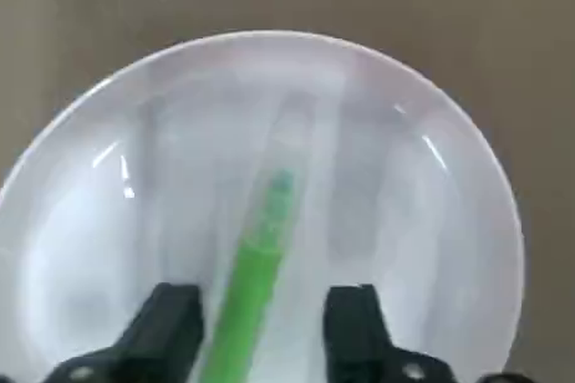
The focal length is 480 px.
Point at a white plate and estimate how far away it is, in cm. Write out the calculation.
Location: (125, 198)
Edge pixels: (8, 176), (522, 284)
Apparent size = √((522 - 8)² + (284 - 176)²) = 525 px
Actual size ≈ 17.6 cm
Depth = focal length · actual size / apparent size = 480 · 17.6 / 525 = 16.1 cm
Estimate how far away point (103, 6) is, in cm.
15.3
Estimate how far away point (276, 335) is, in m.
0.180
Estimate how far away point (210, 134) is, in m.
0.162
